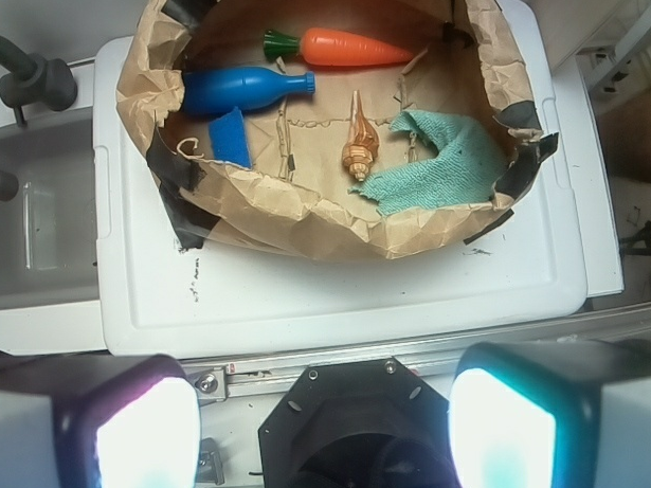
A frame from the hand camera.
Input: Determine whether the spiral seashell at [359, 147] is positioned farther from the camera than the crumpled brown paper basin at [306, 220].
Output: yep
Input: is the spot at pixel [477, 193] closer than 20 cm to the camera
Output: nope
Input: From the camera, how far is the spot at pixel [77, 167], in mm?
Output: about 323 mm
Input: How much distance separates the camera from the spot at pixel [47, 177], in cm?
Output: about 32.3 cm
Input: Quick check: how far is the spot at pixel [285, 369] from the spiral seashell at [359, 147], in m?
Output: about 0.192 m
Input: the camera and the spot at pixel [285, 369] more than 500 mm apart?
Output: nope
